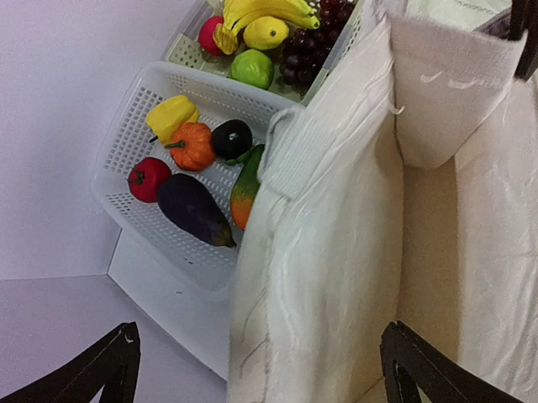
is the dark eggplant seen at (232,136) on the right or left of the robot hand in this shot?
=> left
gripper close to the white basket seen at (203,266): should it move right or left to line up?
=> left
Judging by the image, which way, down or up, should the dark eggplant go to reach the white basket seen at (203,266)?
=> down
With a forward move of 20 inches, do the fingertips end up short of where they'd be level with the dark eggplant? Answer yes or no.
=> No.
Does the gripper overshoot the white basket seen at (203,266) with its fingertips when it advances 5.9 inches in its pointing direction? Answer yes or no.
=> No.
